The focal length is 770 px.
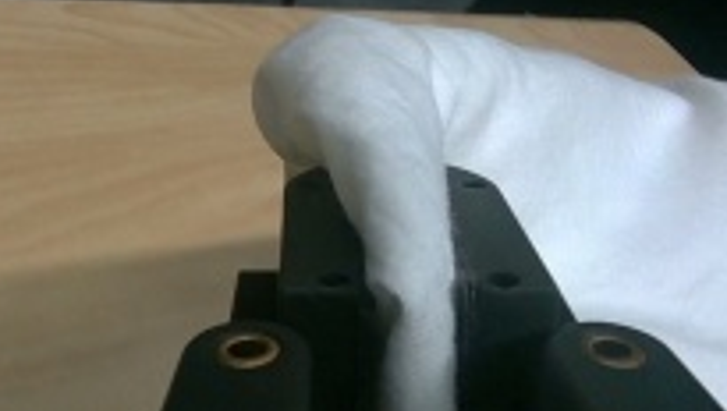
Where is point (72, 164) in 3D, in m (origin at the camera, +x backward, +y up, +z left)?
(-0.284, 0.015, 0.110)

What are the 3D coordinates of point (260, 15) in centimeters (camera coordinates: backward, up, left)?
(-40.8, 10.1, 5.5)

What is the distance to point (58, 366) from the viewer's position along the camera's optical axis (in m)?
0.23

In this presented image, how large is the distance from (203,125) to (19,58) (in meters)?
0.08

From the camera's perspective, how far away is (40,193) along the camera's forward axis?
0.881 feet

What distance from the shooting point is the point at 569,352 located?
7.2 cm

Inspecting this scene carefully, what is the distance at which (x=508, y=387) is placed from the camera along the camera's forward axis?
81 mm

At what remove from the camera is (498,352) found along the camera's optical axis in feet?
0.27

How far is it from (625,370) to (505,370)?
0.01m

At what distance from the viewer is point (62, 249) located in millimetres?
257

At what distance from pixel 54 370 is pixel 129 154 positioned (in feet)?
0.33

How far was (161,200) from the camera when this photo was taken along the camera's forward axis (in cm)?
29.2

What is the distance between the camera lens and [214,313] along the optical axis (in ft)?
0.88

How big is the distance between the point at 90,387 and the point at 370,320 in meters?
0.17

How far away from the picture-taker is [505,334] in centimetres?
8.1

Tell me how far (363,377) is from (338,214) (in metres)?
0.02

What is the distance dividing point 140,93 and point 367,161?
25.7 centimetres

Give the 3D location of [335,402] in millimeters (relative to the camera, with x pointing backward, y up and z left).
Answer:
(-80, -21, 3)
